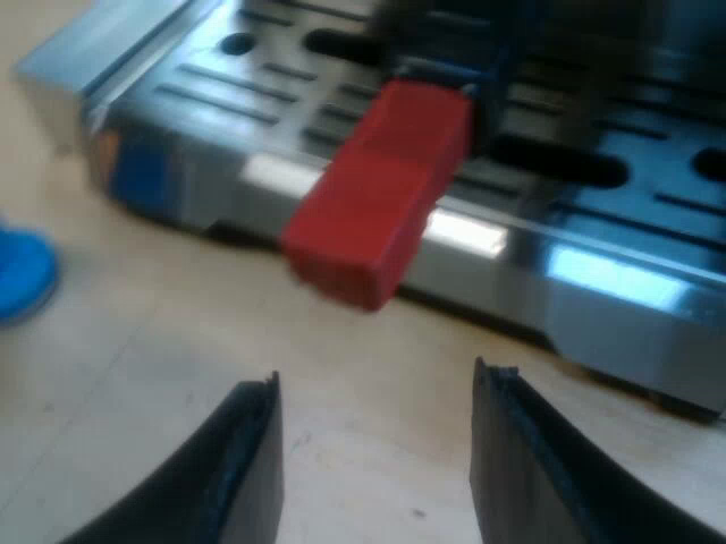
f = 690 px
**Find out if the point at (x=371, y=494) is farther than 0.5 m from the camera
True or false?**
false

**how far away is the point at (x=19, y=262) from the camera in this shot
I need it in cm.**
32.2

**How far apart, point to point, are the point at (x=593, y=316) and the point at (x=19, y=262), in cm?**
25.3

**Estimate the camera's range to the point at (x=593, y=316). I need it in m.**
0.247

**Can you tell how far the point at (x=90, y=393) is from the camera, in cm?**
29.7

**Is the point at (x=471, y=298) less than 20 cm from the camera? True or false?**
false

